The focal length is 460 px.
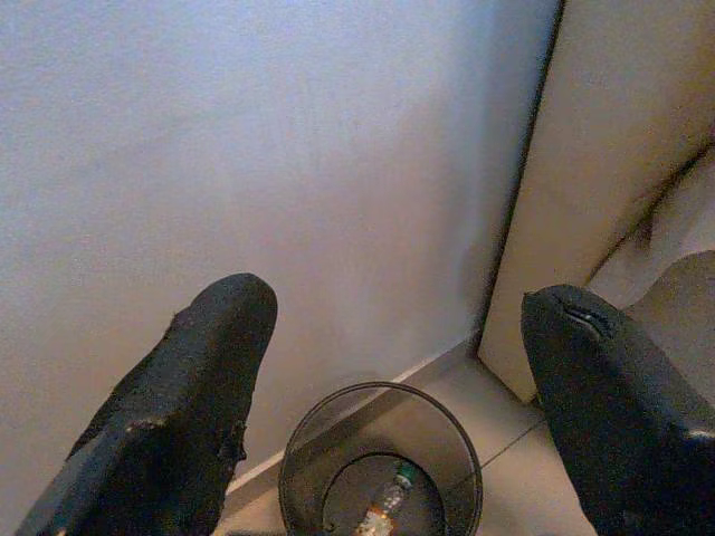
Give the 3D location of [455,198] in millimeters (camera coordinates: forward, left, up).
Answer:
(538, -112, 85)

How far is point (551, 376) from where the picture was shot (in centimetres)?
8.7

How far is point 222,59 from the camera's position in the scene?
11.19 inches

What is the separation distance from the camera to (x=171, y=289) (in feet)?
1.254

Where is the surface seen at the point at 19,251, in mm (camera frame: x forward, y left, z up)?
(292, 222, 12)

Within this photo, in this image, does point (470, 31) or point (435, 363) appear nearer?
point (470, 31)

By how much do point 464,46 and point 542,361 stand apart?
0.373m

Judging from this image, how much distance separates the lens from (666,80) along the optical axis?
0.382 m

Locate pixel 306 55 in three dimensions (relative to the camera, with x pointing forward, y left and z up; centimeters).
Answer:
(31.5, 3.8, 15.1)

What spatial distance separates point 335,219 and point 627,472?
15.48 inches

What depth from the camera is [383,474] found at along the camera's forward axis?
766 millimetres

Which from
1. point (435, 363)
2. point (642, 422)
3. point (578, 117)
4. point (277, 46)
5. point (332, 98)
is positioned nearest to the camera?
point (642, 422)

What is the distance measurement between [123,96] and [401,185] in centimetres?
27.4

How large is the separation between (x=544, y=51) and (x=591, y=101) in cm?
6.8

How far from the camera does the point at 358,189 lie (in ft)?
1.430

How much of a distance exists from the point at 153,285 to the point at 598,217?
46.0 cm

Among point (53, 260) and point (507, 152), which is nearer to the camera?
point (53, 260)

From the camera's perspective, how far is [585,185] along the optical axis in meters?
0.498

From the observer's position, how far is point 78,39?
0.237 metres

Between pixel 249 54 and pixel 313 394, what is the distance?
1.677 ft

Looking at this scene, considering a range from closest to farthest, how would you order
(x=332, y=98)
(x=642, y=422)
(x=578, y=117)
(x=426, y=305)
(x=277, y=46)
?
(x=642, y=422), (x=277, y=46), (x=332, y=98), (x=578, y=117), (x=426, y=305)

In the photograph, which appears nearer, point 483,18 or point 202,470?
point 202,470

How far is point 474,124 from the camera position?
0.468 m
